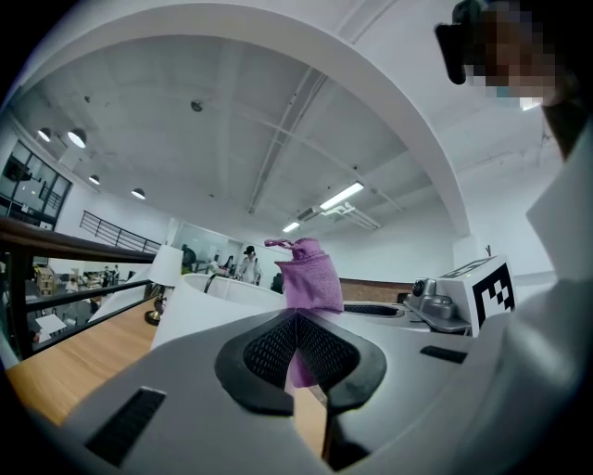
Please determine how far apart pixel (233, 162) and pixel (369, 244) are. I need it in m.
Roughly 4.38 metres

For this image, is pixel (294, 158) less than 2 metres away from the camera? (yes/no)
No

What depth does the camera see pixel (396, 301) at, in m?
Roughly 2.56 metres

